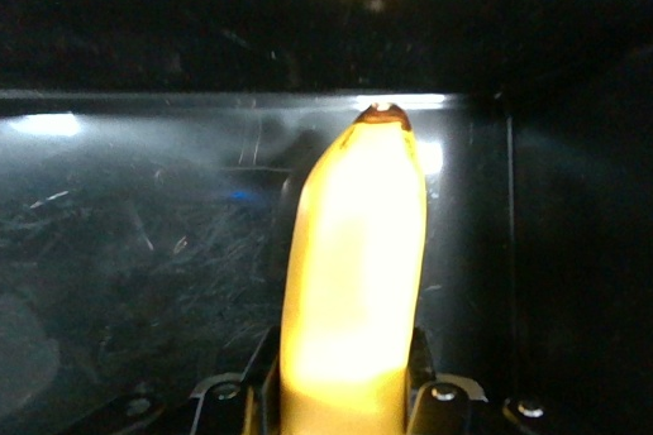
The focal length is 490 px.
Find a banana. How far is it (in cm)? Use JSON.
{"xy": [360, 232], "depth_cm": 12.1}
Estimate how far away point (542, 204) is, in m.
0.19
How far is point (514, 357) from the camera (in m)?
0.21
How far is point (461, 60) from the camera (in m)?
0.16
